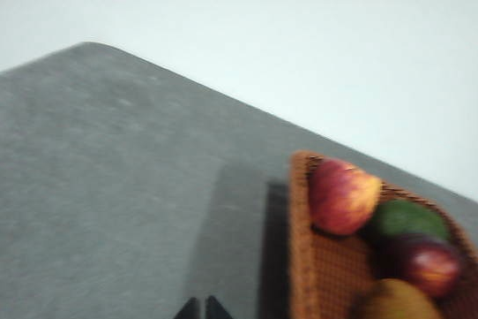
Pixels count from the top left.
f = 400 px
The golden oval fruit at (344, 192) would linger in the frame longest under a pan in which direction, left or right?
Right.

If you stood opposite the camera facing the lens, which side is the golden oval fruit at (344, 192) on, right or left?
Left.

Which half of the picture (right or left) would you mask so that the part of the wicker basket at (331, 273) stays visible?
Left.

